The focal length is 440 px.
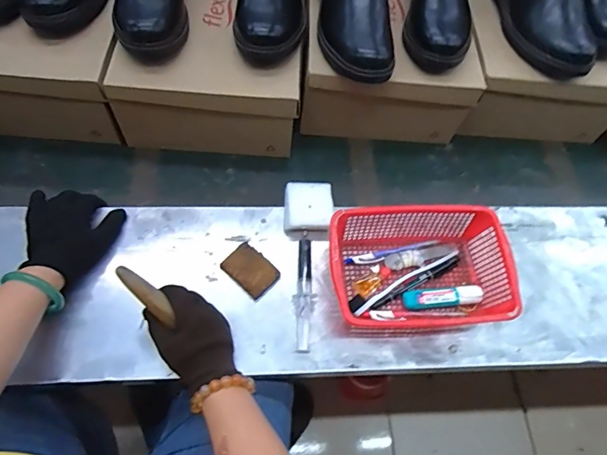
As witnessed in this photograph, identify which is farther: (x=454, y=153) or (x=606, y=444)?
(x=606, y=444)

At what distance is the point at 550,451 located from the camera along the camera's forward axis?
1.226m

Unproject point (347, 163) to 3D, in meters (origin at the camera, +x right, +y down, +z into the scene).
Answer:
(0.070, -0.102, 0.702)

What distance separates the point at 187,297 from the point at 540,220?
51.6cm

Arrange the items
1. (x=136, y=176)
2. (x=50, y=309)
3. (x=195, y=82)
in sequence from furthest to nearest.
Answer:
1. (x=136, y=176)
2. (x=195, y=82)
3. (x=50, y=309)

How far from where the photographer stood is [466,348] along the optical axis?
562 mm

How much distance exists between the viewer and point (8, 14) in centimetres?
59.5

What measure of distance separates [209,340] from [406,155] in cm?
43.8

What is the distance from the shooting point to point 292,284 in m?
0.573

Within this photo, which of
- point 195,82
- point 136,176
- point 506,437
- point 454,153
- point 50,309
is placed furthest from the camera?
point 506,437

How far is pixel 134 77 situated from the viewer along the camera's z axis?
58.1 centimetres

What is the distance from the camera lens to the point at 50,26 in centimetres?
59.6

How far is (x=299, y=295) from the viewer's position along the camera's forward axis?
1.832 ft

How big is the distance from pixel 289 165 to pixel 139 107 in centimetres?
23.1

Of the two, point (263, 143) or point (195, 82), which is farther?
point (263, 143)

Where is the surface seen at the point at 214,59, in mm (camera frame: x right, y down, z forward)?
(-124, -234, 611)

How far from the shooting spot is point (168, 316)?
0.487 m

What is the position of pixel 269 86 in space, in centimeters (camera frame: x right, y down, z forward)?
(-4.6, -18.8, 58.6)

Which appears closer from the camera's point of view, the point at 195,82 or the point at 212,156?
the point at 195,82

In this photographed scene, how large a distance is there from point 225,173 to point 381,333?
0.328 metres

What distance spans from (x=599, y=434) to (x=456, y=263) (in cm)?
106.6

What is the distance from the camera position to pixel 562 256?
63.4 cm

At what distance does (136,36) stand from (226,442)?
0.487m
